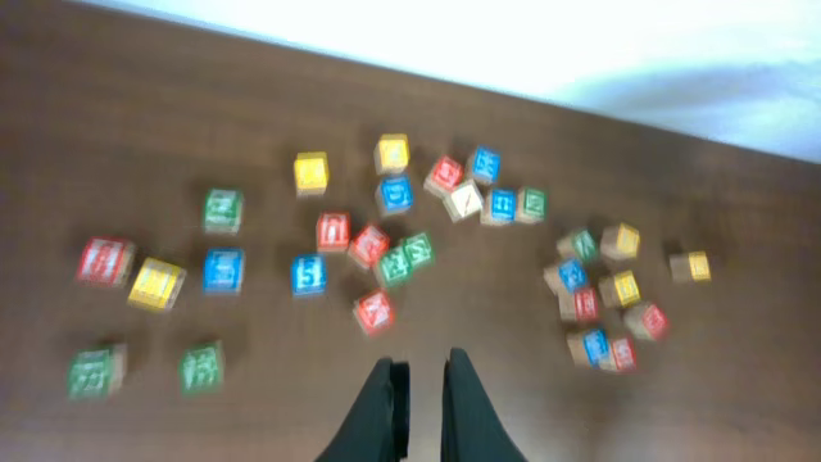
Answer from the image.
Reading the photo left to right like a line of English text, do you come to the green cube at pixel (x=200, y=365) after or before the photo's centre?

before

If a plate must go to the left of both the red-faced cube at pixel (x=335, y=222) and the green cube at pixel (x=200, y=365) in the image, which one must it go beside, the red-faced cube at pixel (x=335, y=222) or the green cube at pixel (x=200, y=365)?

the green cube

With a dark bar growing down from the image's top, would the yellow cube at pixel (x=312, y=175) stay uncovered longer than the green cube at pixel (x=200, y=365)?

no

